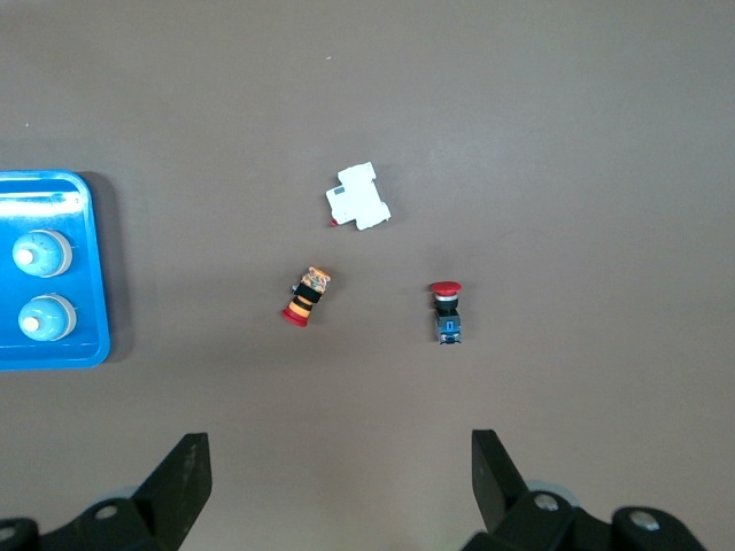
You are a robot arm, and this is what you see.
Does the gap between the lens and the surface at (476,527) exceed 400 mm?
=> Yes.
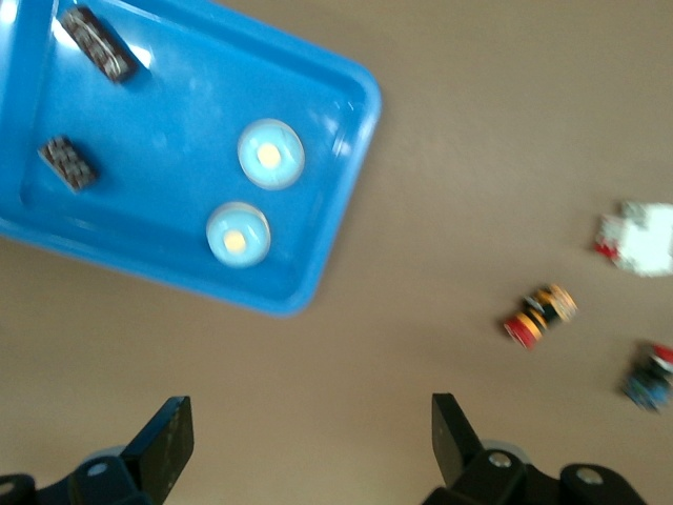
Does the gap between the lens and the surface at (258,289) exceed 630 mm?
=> No.
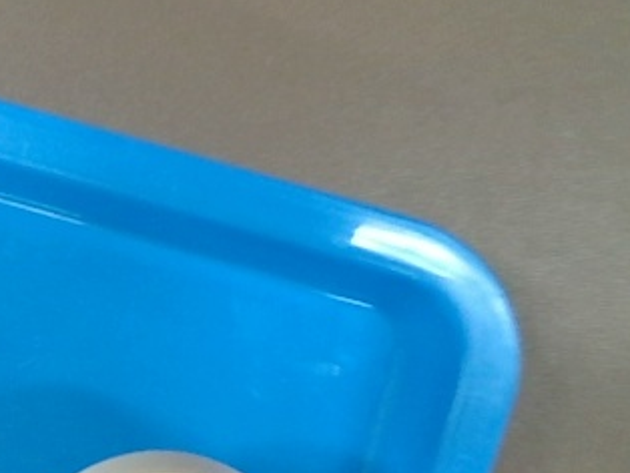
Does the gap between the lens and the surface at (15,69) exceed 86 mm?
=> Yes.
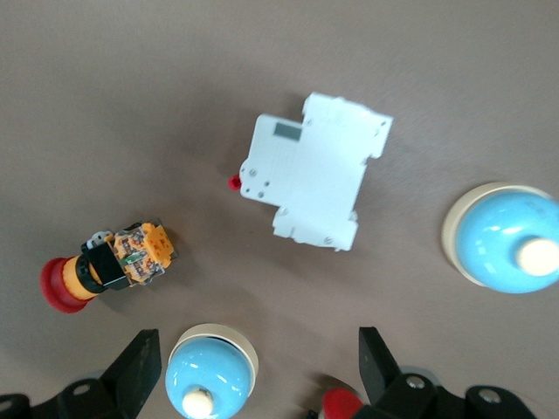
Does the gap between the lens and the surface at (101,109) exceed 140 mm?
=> Yes.
